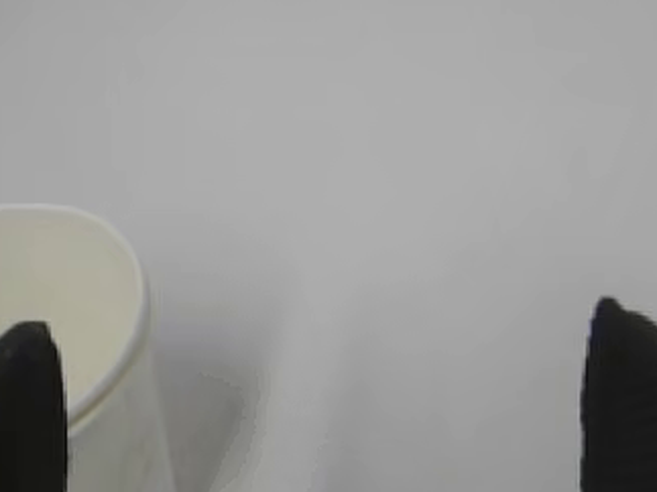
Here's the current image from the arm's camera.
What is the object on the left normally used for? It looks like a cup, which is normally used for holding drinks.
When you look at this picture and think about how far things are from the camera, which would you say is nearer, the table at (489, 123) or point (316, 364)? It's point (316, 364).
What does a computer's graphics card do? It processes and produces the images shown on the screen.
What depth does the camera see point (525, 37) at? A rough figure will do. Close to 0.43 m.
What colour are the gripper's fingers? Black.
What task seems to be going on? The gripper seems to be reaching toward or around a cup, perhaps to pick it up.
